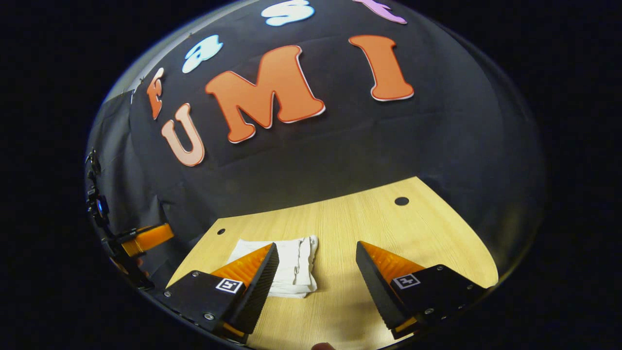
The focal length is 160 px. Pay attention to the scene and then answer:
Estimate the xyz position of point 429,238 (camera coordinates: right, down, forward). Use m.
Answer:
(0.292, 0.168, 0.279)

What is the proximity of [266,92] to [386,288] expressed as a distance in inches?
21.74

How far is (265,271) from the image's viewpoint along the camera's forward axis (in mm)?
98

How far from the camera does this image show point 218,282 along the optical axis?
6.2 cm

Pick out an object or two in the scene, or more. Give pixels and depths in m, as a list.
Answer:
- trousers (294, 267): 0.336 m
- table (379, 223): 0.409 m

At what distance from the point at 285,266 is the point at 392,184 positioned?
0.52 m

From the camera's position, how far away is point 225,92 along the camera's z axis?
411mm

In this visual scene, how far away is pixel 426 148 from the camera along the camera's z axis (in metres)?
0.49

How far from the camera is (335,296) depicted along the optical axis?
9.47 inches

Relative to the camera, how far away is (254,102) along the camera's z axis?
0.43 m

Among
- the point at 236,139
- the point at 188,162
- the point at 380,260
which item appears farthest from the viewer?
the point at 188,162

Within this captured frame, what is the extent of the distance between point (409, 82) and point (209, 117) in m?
0.74

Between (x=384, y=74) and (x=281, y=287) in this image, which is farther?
(x=384, y=74)

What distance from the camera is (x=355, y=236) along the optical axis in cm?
39.8

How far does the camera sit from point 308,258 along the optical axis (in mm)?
348

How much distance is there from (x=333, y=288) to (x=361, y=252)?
238mm

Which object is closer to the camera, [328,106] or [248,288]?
[248,288]

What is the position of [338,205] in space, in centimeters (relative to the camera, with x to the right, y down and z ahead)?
(10.0, 11.4, 57.8)
